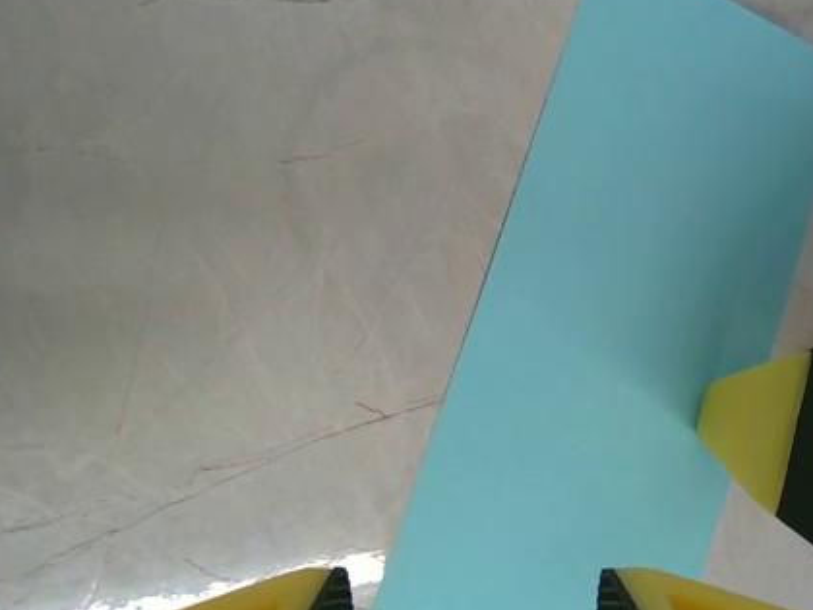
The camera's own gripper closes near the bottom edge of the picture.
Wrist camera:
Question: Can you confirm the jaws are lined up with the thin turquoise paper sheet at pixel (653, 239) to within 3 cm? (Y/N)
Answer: N

